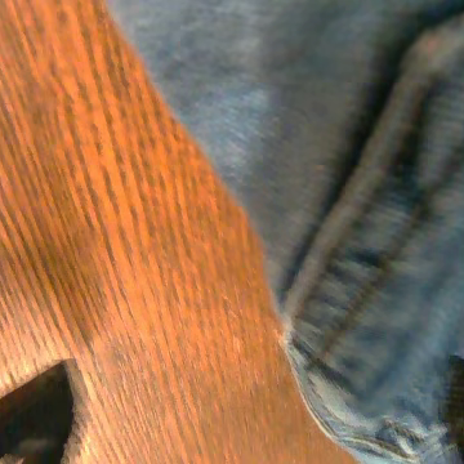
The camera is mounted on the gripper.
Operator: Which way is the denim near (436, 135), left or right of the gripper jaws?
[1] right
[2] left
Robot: [1] right
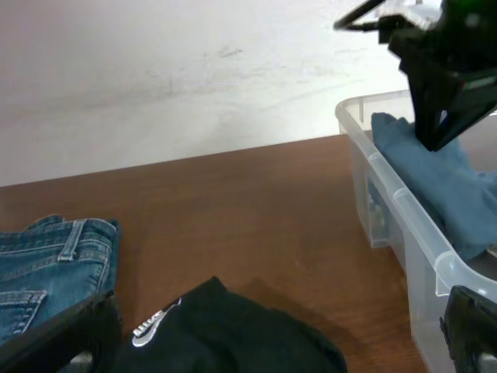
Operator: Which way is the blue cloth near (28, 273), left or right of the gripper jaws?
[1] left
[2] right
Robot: [1] left
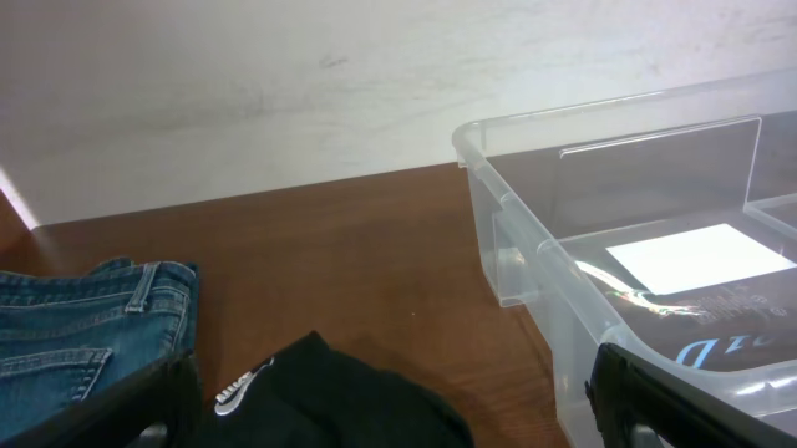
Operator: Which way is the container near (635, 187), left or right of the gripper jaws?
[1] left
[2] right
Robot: [2] right
